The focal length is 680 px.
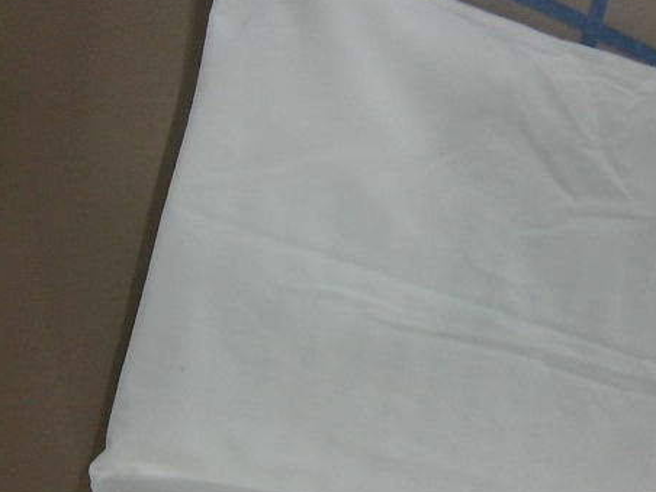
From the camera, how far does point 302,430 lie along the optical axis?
325 mm

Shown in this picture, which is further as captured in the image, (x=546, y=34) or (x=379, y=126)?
(x=546, y=34)

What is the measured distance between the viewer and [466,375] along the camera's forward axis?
1.148 ft

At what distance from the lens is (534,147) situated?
36.3 centimetres

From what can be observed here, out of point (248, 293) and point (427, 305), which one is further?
point (427, 305)

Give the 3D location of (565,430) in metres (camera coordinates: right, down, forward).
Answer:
(0.129, 0.100, 0.364)

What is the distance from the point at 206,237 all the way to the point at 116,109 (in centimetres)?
7.1

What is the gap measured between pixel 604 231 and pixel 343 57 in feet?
0.563

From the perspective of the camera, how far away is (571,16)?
0.370 meters

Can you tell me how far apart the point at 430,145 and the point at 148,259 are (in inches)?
5.93

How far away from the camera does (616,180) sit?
375 millimetres

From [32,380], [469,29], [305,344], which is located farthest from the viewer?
[469,29]

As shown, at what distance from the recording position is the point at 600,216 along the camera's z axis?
37.2 cm

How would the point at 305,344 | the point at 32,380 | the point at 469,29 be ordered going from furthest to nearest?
the point at 469,29
the point at 305,344
the point at 32,380

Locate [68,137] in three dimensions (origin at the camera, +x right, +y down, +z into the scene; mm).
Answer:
(-116, -49, 304)

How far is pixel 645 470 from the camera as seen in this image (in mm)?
376

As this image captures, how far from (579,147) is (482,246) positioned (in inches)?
3.09

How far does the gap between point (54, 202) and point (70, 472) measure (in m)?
0.121

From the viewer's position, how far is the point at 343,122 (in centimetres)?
33.3

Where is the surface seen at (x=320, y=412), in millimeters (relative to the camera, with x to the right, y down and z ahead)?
(-4, 82, 327)

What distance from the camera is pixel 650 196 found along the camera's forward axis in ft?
1.249

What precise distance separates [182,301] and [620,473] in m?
0.258

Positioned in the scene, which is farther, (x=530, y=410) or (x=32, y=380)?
(x=530, y=410)
